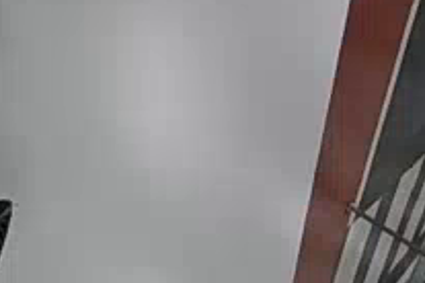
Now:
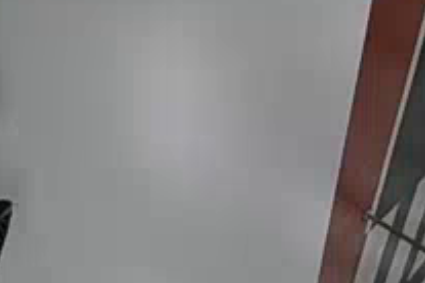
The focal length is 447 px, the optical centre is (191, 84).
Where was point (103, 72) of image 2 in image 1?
[95, 57]
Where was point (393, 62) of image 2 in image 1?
[378, 59]
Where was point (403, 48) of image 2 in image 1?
[388, 45]
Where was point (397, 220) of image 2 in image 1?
[379, 213]
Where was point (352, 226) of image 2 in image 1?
[334, 218]
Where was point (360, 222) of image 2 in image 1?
[343, 215]
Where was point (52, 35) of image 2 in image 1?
[50, 23]
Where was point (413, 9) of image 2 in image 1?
[399, 7]
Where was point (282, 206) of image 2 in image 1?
[259, 188]
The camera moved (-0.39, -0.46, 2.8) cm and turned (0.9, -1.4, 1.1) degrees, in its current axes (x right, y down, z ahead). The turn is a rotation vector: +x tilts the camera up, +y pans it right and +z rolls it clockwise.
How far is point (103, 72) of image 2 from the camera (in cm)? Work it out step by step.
Same point in image 1: (95, 57)
Lens distortion: small
With the camera's turn undone = (95, 57) rotated by (-0.9, 1.4, -1.1) degrees = (106, 66)
Disparity in y = 66 - 72 = -6 px, too small to triangulate
Depth ≈ 22.7 cm
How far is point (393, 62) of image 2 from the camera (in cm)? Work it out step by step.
Same point in image 1: (378, 59)
Lens distortion: small
With the camera's turn undone = (378, 59) rotated by (-0.9, 1.4, -1.1) degrees = (390, 62)
Disparity in x = 390 - 393 = -3 px, too small to triangulate
Depth ≈ 264.5 cm
